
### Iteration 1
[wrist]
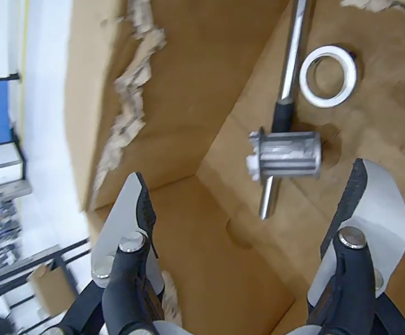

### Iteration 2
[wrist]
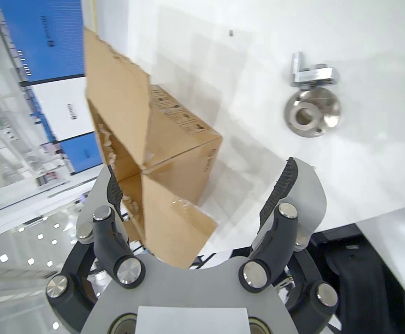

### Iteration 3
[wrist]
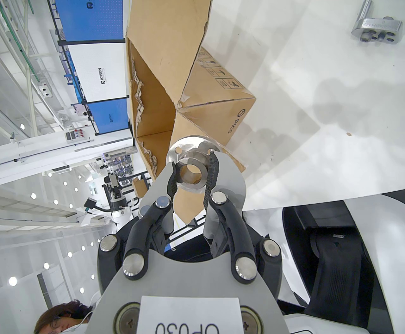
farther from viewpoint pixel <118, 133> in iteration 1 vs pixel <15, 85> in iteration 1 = pixel <15, 85> in iteration 1
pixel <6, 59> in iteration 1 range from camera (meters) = 3.16
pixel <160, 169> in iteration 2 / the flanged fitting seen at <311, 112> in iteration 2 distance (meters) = 0.20
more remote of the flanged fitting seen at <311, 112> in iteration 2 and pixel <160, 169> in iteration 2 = pixel <160, 169> in iteration 2
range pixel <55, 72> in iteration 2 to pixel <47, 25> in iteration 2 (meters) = 0.68
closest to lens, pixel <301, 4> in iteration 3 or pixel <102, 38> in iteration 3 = pixel <301, 4> in iteration 3
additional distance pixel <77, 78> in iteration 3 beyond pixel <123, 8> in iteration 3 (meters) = 0.70
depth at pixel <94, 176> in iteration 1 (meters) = 0.27
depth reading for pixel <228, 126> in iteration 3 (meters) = 0.30
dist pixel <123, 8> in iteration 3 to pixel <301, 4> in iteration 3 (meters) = 3.18
